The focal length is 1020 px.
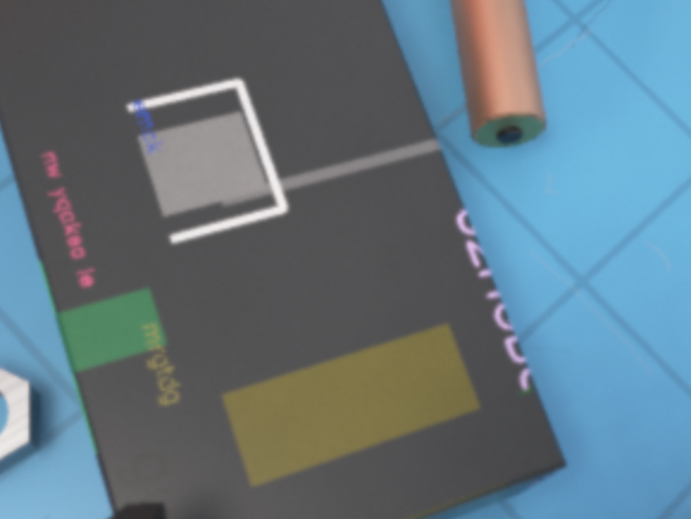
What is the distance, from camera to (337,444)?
0.14 m

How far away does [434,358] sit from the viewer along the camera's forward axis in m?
0.15

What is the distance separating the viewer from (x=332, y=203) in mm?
154

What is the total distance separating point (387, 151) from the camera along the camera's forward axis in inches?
6.20
